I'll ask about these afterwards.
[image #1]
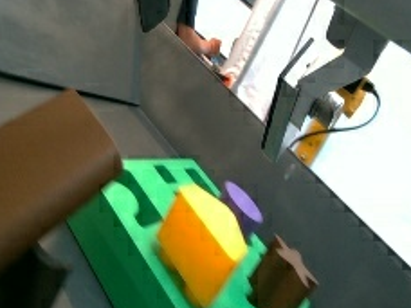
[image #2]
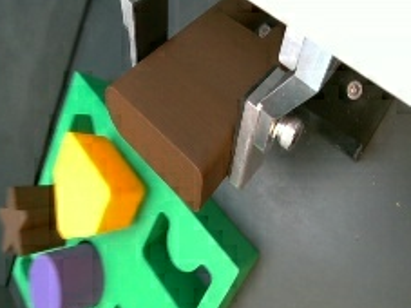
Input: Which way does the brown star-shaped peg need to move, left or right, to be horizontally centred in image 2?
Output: right
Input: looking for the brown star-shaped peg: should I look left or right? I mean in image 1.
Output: right
